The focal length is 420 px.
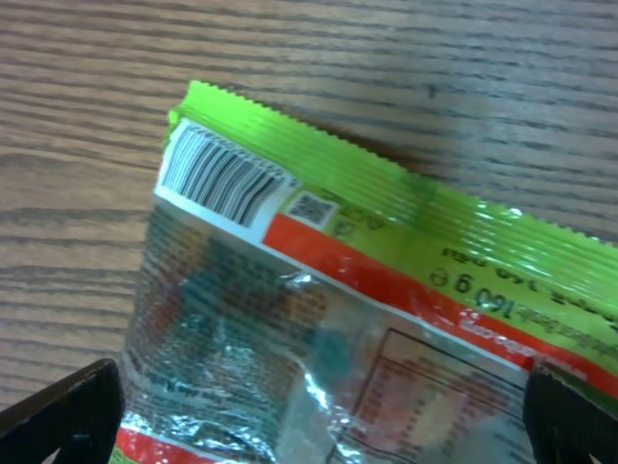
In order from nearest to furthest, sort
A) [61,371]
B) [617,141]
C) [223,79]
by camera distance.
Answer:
[617,141]
[223,79]
[61,371]

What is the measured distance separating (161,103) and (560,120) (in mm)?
116

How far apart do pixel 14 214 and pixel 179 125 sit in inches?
2.91

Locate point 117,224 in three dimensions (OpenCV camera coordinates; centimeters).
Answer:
(-6.5, -0.2, 14.3)

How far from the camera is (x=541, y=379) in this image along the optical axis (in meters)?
0.087

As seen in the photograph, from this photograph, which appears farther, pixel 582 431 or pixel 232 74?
pixel 232 74

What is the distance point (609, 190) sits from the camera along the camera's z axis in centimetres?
10.8

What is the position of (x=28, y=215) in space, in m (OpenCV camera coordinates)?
(-0.099, -0.006, 0.150)

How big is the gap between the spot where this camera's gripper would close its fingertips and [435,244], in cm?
4.9

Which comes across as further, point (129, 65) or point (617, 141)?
point (129, 65)

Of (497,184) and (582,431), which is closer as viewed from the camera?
(582,431)

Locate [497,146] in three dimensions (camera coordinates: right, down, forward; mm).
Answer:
(52, -24, 113)

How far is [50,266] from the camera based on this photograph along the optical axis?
0.152m

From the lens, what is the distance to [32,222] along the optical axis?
0.150 m

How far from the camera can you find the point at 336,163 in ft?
0.398

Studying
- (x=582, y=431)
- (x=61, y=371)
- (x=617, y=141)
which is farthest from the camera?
(x=61, y=371)

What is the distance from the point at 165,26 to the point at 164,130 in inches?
1.23

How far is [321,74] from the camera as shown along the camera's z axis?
12.0 centimetres

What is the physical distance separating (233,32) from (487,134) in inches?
3.11

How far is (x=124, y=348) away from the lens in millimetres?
149

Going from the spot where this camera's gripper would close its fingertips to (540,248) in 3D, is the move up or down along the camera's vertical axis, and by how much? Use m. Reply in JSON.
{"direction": "up", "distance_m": 0.030}

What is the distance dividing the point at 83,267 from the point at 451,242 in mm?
124

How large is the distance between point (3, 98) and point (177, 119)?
0.066m

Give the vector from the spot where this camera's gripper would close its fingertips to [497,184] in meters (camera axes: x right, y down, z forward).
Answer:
(0.050, -0.047, 0.020)

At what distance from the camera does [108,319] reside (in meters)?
0.150

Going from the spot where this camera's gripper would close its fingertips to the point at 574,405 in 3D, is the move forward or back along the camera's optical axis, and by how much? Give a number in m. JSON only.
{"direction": "back", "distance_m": 0.020}

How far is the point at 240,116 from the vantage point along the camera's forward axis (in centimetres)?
12.7
